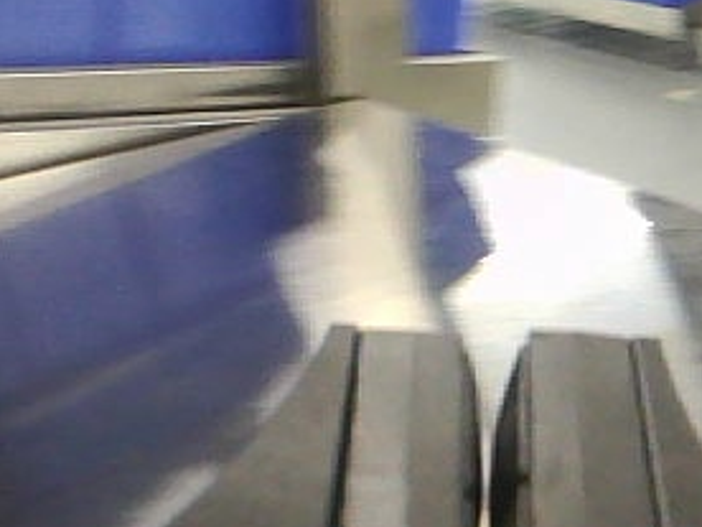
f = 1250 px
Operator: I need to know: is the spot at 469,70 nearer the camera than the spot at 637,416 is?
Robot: No.
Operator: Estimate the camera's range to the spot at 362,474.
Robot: 9.7 cm.
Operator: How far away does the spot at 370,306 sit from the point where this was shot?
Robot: 55.3 cm.
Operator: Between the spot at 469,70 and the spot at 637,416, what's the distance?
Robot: 72.2 cm.
